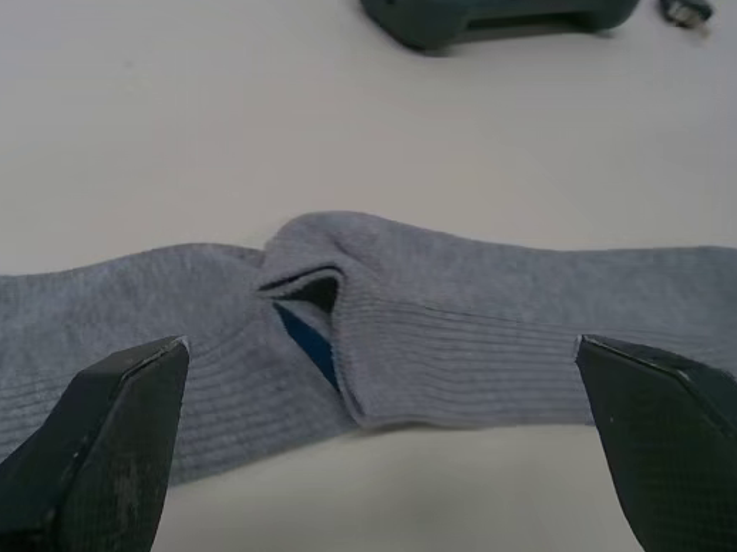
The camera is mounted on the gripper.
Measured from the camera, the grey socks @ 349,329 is 15.6 cm away.
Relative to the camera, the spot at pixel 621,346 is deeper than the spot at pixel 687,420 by 2.2 cm.
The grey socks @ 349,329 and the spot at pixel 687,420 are 9.6 cm apart.
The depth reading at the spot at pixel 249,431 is 13.5 cm.
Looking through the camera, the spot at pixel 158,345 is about 9.1 cm away.
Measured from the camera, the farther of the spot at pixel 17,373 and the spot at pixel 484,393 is the spot at pixel 484,393.
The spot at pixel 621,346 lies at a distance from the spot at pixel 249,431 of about 8.6 cm.
